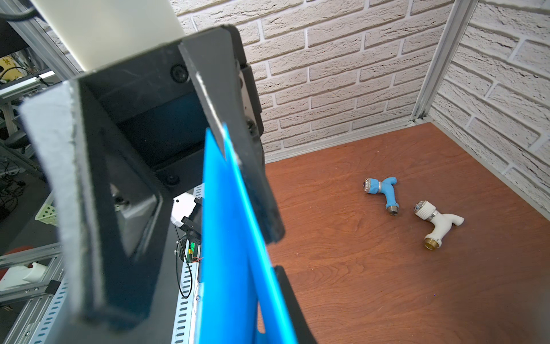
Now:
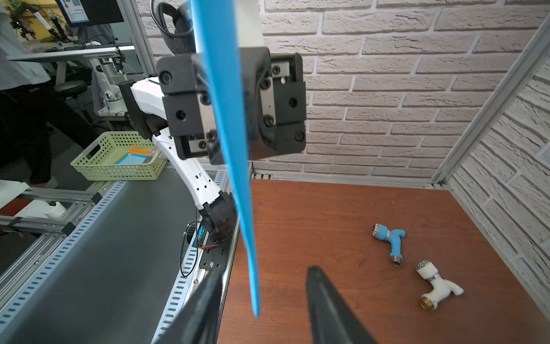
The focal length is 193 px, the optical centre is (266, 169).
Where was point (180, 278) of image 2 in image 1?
[181, 299]
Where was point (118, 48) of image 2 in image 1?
[39, 77]
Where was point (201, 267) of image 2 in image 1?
[200, 280]
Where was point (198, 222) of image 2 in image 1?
[185, 238]
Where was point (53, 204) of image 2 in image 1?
[31, 266]
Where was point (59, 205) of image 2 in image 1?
[37, 266]
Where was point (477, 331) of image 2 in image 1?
[483, 254]
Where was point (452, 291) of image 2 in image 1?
[453, 223]
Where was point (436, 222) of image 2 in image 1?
[424, 158]
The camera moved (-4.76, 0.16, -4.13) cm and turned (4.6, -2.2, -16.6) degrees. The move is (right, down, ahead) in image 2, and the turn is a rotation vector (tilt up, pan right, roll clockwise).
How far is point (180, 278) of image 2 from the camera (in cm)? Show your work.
Match in image 1: (181, 299)
Lens distortion: small, but non-square pixels can throw off triangulation
Depth ≈ 48.8 cm
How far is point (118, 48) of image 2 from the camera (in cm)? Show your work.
Match in image 1: (39, 77)
Lens distortion: small, but non-square pixels can throw off triangulation
Depth ≈ 66.2 cm
